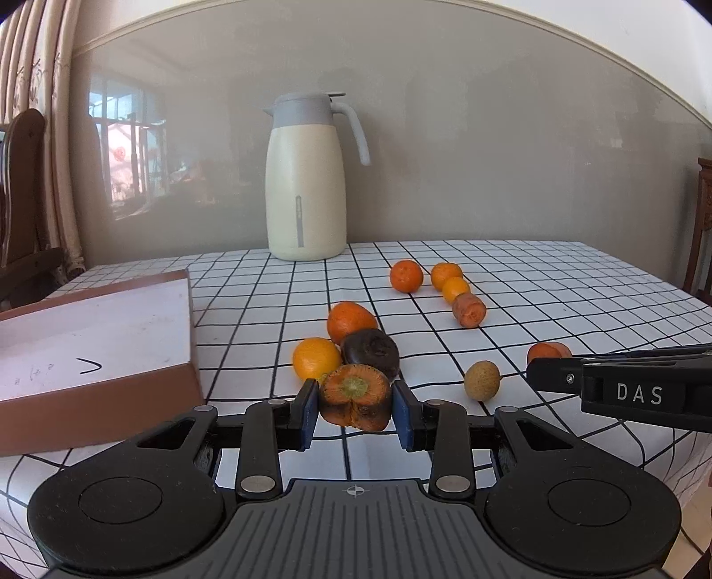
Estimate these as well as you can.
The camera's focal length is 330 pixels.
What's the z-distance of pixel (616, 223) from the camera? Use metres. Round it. Approx. 0.68 metres.
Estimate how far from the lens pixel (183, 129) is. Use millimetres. Approx. 521 millimetres.
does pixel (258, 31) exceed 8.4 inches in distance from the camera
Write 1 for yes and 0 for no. 1
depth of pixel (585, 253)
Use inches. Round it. Approx. 22 inches.
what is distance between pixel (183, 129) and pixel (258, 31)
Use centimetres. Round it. Approx. 25 centimetres.
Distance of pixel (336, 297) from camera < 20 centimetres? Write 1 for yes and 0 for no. 0
